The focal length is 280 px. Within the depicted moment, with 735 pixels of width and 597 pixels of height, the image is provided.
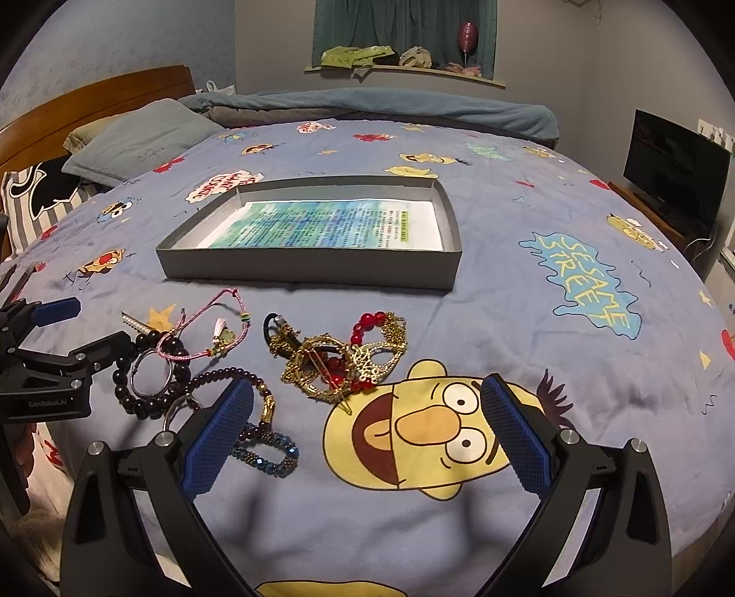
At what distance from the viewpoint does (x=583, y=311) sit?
204 millimetres

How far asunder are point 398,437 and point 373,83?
7.979 ft

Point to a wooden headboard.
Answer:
(92, 106)

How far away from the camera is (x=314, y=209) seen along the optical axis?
0.354 meters

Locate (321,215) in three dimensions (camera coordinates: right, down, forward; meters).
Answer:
(-0.052, -0.107, 0.338)

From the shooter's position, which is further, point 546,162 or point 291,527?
point 546,162

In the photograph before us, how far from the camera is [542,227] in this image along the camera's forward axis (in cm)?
31.2

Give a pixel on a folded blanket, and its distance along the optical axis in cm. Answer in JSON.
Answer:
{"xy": [368, 108], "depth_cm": 100.2}

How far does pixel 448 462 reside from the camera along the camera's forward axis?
0.423 ft

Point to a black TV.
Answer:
(673, 170)

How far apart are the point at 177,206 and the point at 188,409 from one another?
41.7cm

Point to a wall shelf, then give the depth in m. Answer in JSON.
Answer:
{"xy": [404, 69], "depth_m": 1.641}

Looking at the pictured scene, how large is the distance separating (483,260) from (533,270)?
57 mm

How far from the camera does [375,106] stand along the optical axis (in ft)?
3.271

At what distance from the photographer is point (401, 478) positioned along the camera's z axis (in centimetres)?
12.7

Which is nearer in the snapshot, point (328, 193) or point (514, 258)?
point (514, 258)

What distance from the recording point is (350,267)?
0.215 metres

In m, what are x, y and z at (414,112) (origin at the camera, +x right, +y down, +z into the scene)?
(0.214, -0.790, 0.980)

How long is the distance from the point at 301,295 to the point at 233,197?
0.823 feet

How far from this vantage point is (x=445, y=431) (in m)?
0.141

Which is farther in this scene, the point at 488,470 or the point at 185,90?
the point at 185,90
